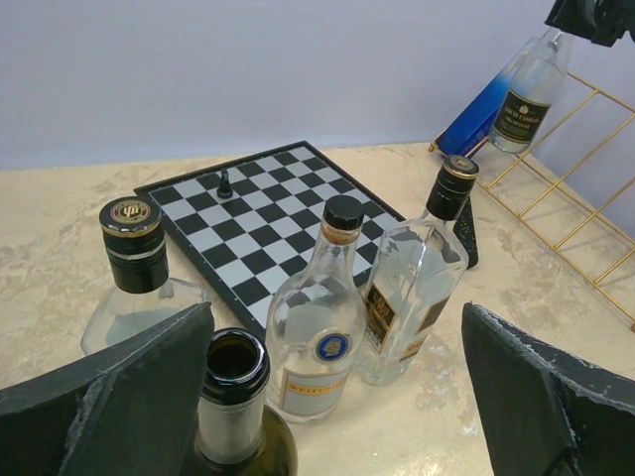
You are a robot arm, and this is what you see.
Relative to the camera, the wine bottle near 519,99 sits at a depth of 0.660 m.
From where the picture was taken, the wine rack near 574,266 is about 0.673 m away.
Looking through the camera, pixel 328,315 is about 0.338 m away.
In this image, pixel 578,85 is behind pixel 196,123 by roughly 0.125 m.
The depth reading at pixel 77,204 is 0.627 m.
